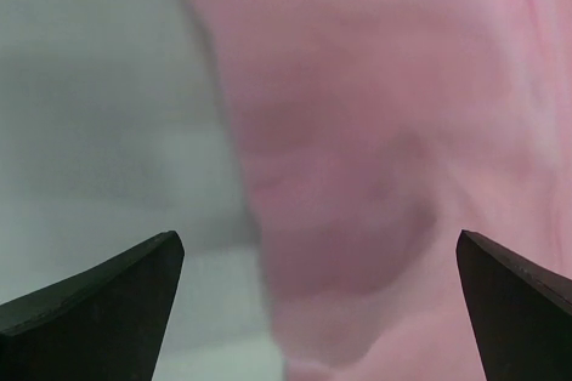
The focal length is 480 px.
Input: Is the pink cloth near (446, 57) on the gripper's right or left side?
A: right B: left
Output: A
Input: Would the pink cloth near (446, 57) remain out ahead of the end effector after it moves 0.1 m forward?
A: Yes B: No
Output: B
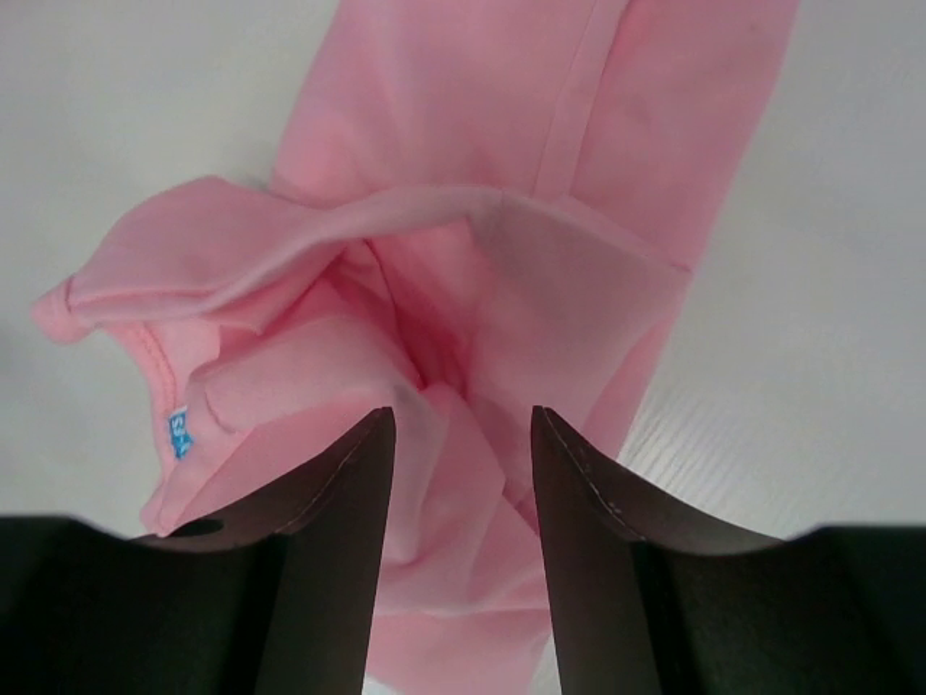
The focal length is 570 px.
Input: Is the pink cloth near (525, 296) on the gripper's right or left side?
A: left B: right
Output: B
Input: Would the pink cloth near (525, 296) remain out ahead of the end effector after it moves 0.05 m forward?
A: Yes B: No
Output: B
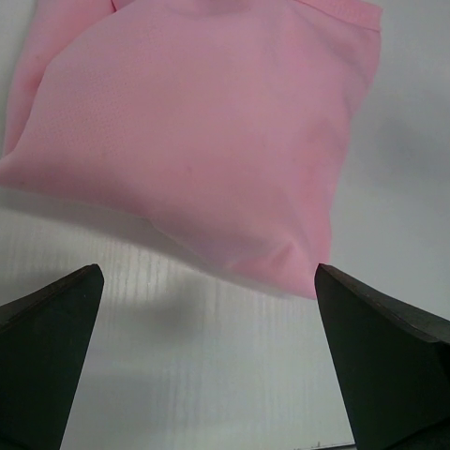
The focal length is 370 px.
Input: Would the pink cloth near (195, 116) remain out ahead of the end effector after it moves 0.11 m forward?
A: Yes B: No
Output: B
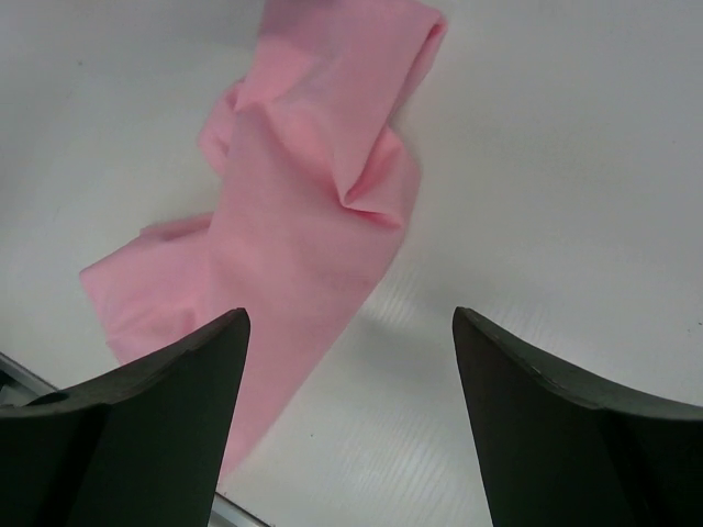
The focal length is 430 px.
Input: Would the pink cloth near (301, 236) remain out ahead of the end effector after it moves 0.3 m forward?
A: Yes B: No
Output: B
